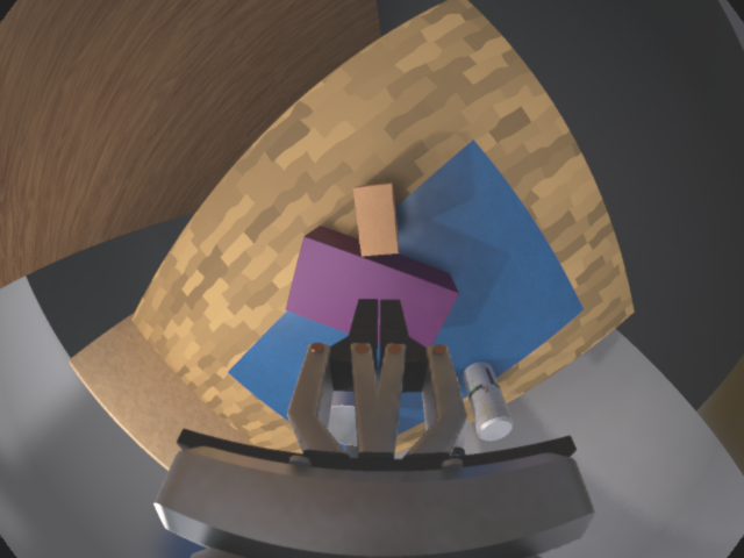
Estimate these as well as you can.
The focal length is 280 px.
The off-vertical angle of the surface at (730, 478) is 0°.
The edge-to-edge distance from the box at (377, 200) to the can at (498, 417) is 24.7 cm.
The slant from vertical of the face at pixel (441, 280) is 1°.
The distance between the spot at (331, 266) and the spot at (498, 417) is 29.1 cm.
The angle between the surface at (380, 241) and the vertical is 90°.
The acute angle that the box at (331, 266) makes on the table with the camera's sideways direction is 20°.
